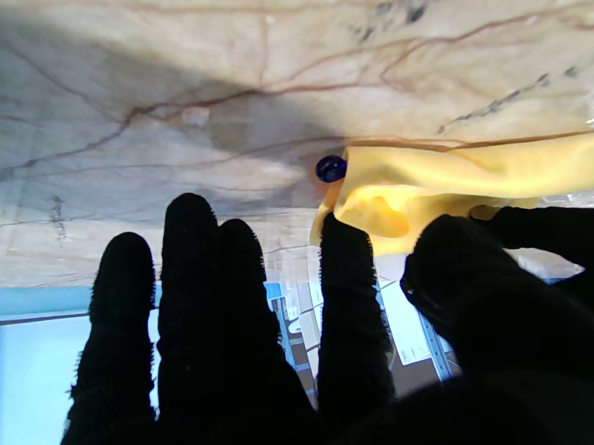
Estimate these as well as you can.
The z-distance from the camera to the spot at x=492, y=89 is 103 mm.
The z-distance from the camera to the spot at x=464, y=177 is 117 mm.
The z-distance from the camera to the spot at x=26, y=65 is 67 mm.
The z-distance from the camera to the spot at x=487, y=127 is 121 mm.
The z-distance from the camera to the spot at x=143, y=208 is 149 mm.
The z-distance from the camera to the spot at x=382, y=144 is 114 mm.
